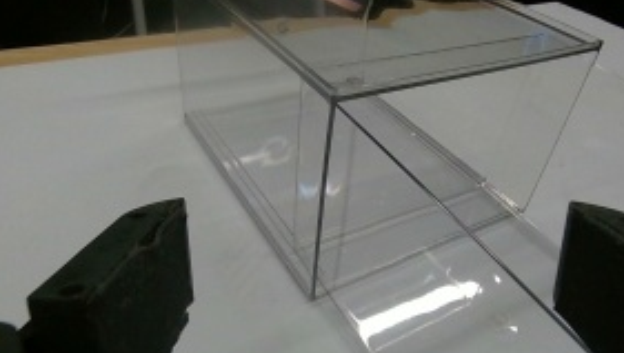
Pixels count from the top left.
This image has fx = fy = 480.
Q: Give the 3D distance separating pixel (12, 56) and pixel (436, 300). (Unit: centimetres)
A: Roughly 40.1 centimeters
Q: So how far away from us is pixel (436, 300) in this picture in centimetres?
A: Roughly 23.9 centimeters
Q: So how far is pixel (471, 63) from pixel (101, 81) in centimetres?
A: Roughly 30.1 centimeters
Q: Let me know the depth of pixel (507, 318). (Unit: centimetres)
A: Roughly 23.3 centimeters
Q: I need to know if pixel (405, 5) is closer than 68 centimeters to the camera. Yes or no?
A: Yes
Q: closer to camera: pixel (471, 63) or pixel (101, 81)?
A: Pixel (471, 63)
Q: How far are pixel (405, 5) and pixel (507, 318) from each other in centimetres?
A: Roughly 21.1 centimeters
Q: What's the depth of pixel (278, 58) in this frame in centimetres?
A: Roughly 19.3 centimeters
